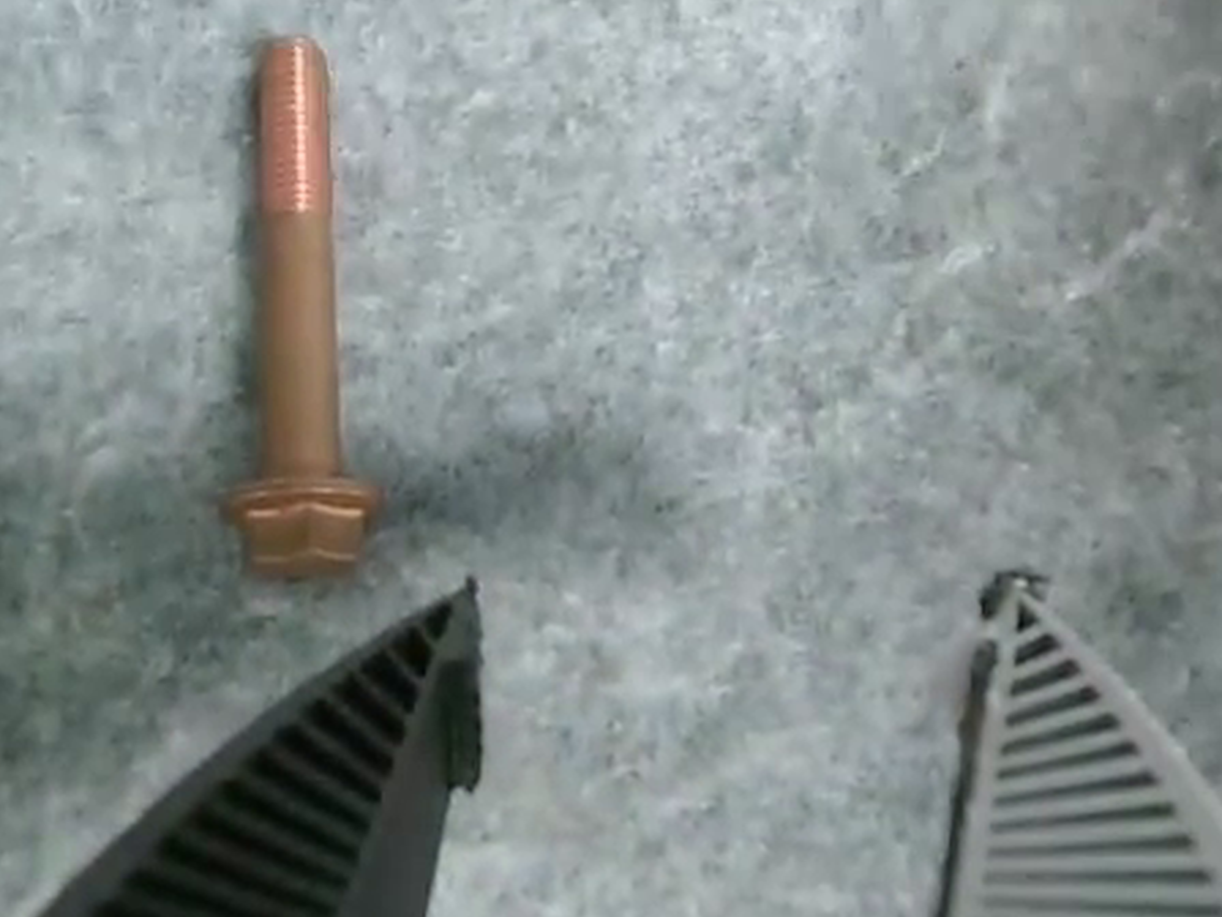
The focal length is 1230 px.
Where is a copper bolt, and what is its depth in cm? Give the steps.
Position in the image: (301, 307)
Edge pixels: (302, 39), (302, 577)
Span in pixels = 577 - 39 = 538 px
Actual span: about 7.6 cm
Distance from the camera = focal length * actual span / span in pixels = 1230 * 7.6 / 538 = 17.4 cm
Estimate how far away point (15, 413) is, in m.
0.160
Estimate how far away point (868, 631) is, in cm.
17.1
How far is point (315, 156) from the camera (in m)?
0.169
